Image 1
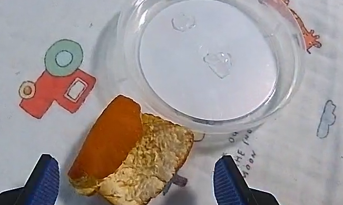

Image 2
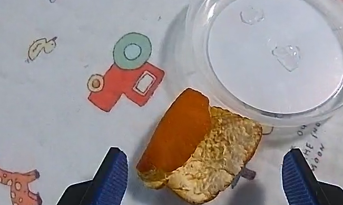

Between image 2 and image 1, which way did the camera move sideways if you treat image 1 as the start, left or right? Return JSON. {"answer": "left"}
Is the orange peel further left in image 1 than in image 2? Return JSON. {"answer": "yes"}
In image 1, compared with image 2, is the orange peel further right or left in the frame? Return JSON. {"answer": "left"}
